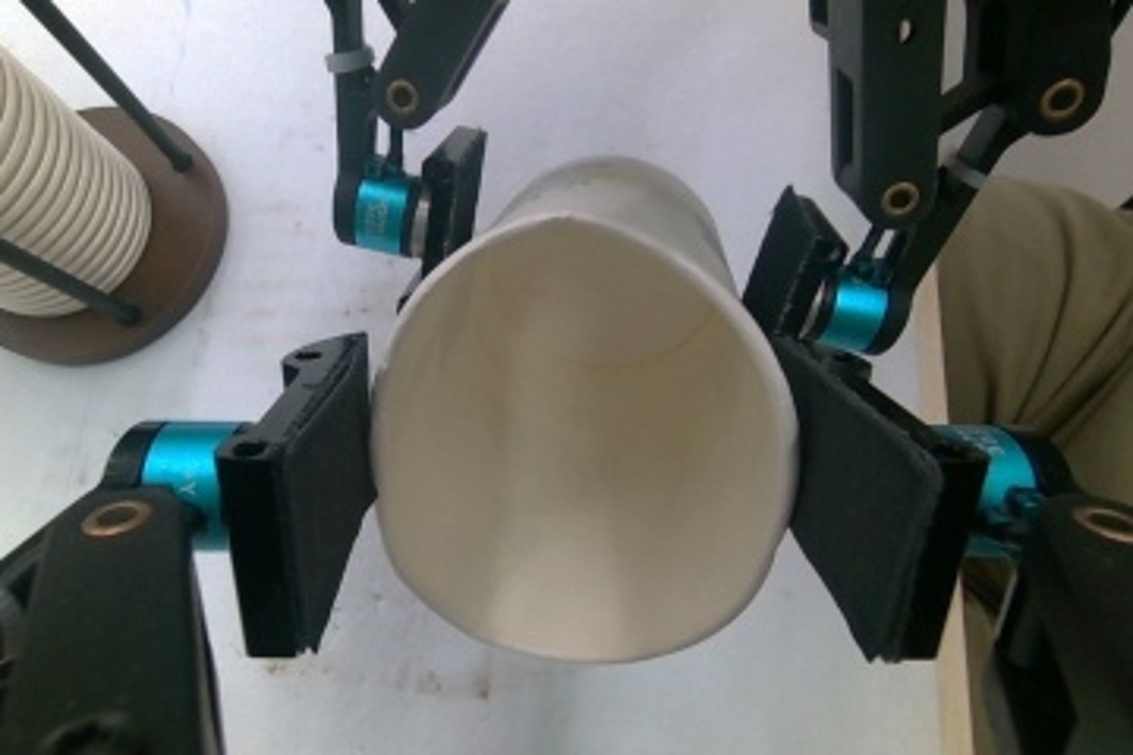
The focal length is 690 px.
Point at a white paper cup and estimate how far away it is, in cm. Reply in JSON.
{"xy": [586, 457], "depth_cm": 12.8}
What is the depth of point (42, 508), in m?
0.245
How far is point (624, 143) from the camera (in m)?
0.268
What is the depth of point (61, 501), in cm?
24.5
